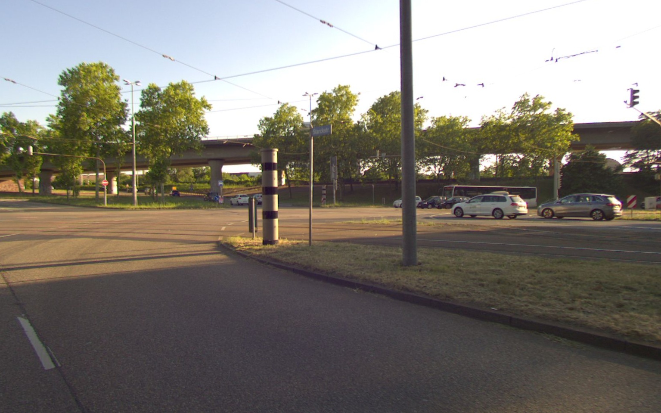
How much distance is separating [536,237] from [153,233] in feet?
41.2

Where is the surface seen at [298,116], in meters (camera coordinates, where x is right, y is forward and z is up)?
(-5.74, 76.49, 15.69)

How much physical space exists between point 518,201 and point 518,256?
18084 mm

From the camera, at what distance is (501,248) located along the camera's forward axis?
954 centimetres

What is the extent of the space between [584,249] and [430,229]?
586 centimetres

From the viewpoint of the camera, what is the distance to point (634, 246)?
9835 millimetres

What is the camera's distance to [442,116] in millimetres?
77362

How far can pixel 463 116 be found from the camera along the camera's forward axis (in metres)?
78.3

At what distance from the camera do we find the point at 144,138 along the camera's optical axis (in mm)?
58517

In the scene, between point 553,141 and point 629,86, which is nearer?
point 629,86

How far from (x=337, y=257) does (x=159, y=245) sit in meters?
6.21

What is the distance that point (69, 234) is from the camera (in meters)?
15.6

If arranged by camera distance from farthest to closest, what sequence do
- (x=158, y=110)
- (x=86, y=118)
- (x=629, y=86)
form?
(x=158, y=110)
(x=86, y=118)
(x=629, y=86)

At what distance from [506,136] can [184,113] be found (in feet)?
168

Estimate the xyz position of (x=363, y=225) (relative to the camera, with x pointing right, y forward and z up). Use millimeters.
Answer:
(1333, 17568, -728)

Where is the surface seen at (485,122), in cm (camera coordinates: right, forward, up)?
(2678, 7587, 1424)

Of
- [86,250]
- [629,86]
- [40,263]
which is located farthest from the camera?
[629,86]

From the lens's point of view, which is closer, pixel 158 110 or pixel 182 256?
pixel 182 256

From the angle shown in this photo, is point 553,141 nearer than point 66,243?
No

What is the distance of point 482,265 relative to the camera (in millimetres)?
6970

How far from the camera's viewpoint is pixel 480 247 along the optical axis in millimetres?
9881

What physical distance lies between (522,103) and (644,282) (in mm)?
73541

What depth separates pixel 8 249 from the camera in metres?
11.3
